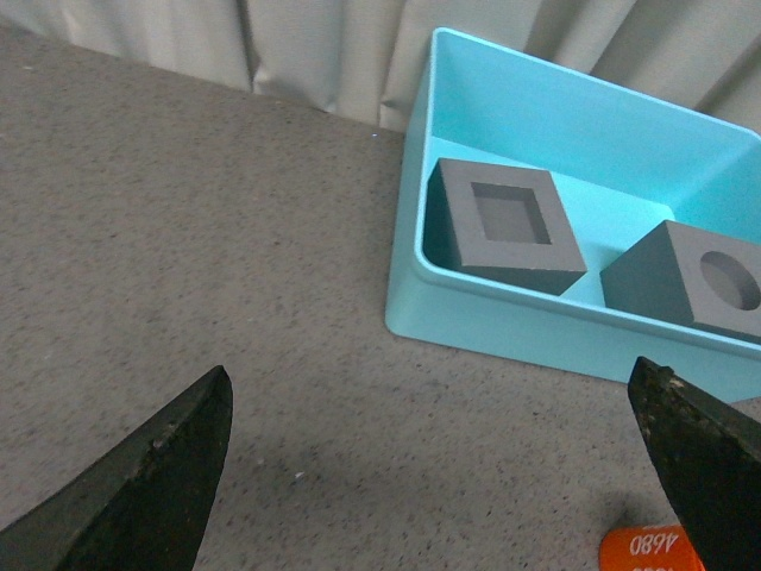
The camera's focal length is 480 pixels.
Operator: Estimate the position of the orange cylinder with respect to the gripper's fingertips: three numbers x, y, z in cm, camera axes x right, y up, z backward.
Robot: 13.9, -13.5, -18.1
